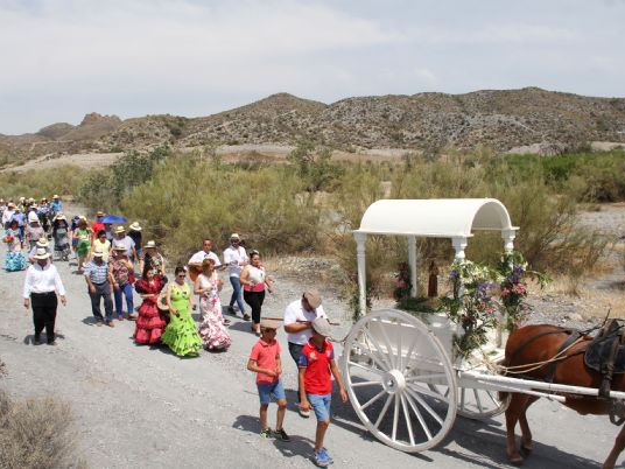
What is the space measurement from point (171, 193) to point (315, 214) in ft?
17.4

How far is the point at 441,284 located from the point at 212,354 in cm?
591

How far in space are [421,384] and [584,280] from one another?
8418 mm

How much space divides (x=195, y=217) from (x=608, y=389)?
13.7 meters

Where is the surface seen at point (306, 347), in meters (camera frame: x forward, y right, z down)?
(5.73, -0.06, 1.08)

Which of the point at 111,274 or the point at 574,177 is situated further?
the point at 574,177

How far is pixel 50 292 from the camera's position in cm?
885

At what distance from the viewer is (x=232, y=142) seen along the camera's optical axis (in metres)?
68.0

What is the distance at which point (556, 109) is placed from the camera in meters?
77.5

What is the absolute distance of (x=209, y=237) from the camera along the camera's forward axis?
17190mm

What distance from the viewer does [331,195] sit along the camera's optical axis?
18.3 meters

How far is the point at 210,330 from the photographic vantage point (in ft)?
29.8

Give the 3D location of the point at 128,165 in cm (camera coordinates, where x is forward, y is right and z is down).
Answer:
(2767, -857, -324)

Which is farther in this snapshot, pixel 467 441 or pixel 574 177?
pixel 574 177

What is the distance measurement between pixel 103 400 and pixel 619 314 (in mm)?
9179

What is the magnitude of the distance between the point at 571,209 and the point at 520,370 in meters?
10.4

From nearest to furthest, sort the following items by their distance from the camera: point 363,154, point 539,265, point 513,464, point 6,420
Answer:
1. point 6,420
2. point 513,464
3. point 539,265
4. point 363,154

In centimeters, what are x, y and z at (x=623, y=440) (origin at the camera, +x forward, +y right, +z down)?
(535, 274, 181)

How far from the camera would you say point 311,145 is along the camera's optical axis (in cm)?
3193

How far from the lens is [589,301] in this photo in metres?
12.3

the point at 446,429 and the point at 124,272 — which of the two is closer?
the point at 446,429

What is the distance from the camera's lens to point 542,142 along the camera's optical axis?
5930 centimetres

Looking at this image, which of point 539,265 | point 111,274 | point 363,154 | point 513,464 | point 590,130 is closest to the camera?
point 513,464
